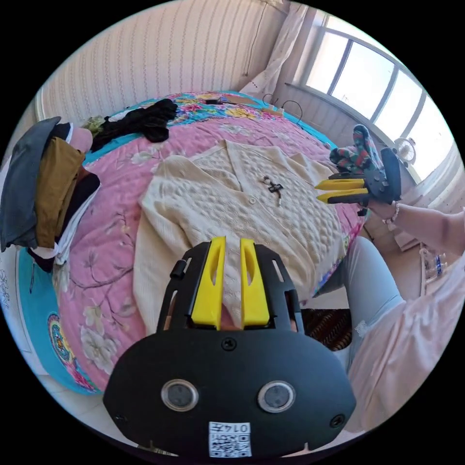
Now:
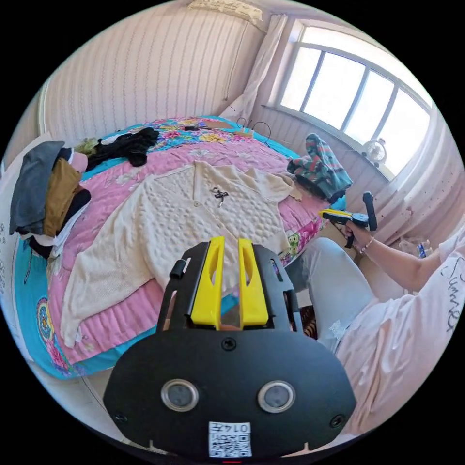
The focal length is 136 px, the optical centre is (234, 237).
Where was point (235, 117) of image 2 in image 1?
[258, 94]
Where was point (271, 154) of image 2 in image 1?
[308, 138]
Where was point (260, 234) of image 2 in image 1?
[325, 241]
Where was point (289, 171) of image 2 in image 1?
[332, 160]
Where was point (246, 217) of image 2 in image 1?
[309, 219]
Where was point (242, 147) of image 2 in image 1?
[276, 126]
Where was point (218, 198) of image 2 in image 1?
[273, 192]
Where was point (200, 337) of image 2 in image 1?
on the gripper
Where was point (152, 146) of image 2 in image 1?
[171, 120]
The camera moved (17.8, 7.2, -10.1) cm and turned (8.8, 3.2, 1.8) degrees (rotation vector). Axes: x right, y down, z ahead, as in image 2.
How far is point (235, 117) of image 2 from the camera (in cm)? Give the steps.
Match in image 1: (258, 94)
Lens distortion: too large to triangulate
Depth ~ 177.7 cm
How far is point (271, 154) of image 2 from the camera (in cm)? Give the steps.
Match in image 1: (308, 138)
Lens distortion: too large to triangulate
Depth ~ 104.5 cm
